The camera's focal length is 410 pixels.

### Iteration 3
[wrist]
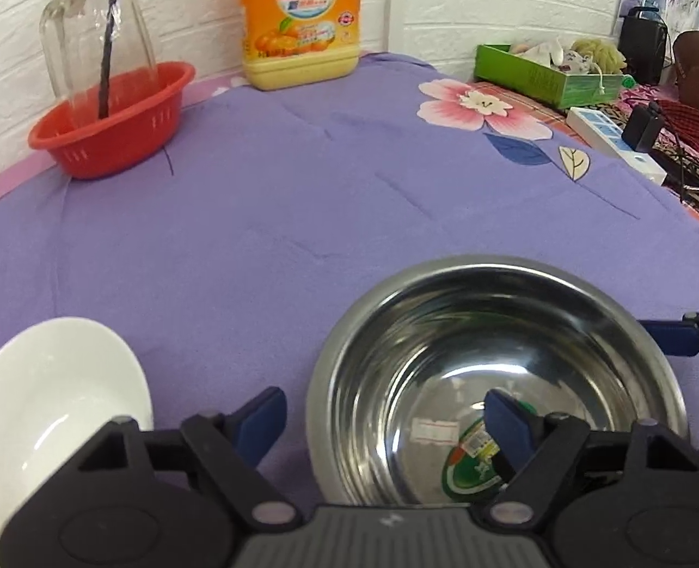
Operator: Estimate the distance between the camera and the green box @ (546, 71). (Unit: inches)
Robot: 23.0 inches
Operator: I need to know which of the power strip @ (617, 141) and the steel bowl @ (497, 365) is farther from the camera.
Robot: the power strip

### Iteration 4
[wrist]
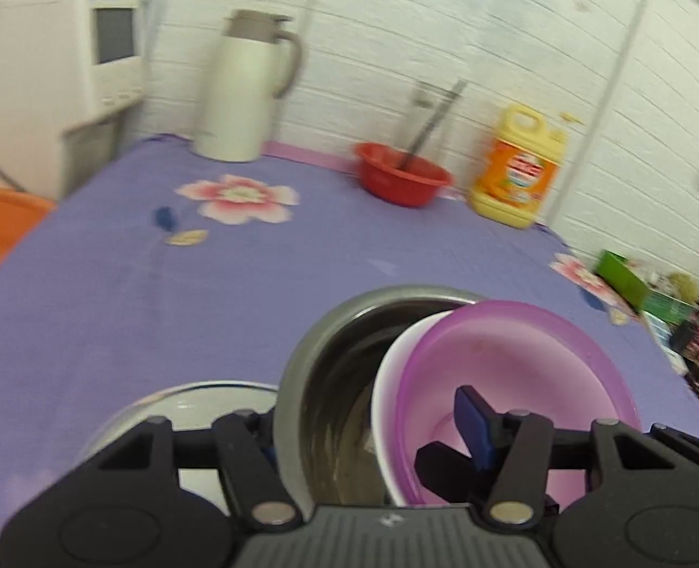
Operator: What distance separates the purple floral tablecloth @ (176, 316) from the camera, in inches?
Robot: 12.2 inches
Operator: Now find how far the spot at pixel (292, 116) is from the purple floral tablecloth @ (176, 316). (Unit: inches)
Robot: 21.9 inches
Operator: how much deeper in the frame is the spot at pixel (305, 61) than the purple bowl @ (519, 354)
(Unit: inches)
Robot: 20.8 inches
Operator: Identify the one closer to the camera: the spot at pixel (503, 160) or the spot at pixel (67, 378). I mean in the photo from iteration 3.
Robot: the spot at pixel (67, 378)
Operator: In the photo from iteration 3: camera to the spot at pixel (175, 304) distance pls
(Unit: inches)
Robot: 8.6 inches
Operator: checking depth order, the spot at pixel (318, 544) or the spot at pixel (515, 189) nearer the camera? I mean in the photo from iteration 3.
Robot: the spot at pixel (318, 544)
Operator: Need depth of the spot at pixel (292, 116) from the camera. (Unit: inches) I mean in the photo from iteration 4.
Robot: 29.3 inches
